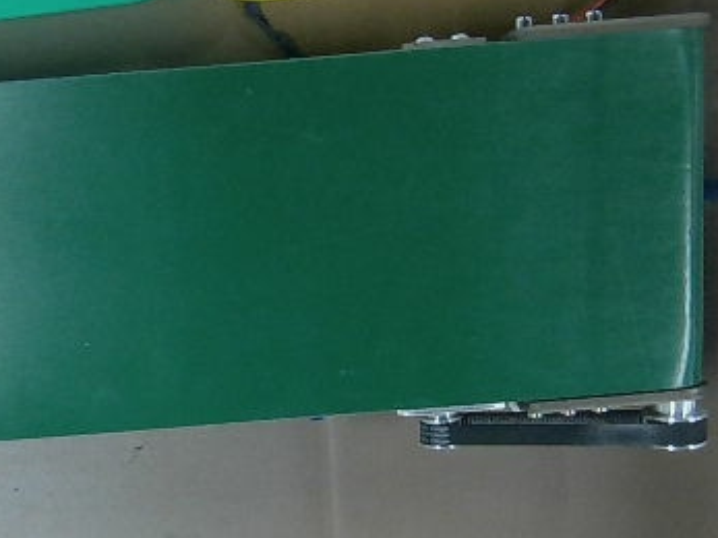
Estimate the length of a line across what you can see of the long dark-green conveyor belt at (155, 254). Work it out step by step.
Physical size ≈ 14.5 cm
Endpoints: (149, 73), (162, 424)
Size in pixels = √((162 − 149)² + (424 − 73)²) = 351 px
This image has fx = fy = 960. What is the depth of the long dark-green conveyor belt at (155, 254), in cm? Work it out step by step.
Distance from the camera = focal length × physical size ÷ size in pixels = 960 × 14.5 ÷ 351 = 39.7 cm
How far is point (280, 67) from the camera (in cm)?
38.3
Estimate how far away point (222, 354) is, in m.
0.406
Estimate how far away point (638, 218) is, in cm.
39.6
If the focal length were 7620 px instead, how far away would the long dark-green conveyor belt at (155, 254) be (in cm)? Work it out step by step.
Distance from the camera = focal length × physical size ÷ size in pixels = 7620 × 14.5 ÷ 351 = 314.8 cm
